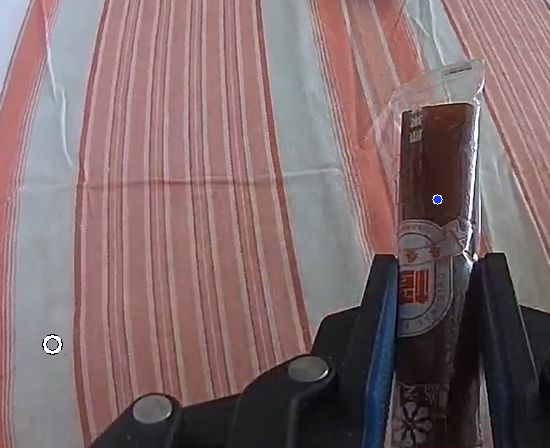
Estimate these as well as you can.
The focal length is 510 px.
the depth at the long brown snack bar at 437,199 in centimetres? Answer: 11.2 cm
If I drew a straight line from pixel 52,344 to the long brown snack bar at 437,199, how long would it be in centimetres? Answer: 13.9 cm
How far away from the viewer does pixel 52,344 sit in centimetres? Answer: 16.7 cm
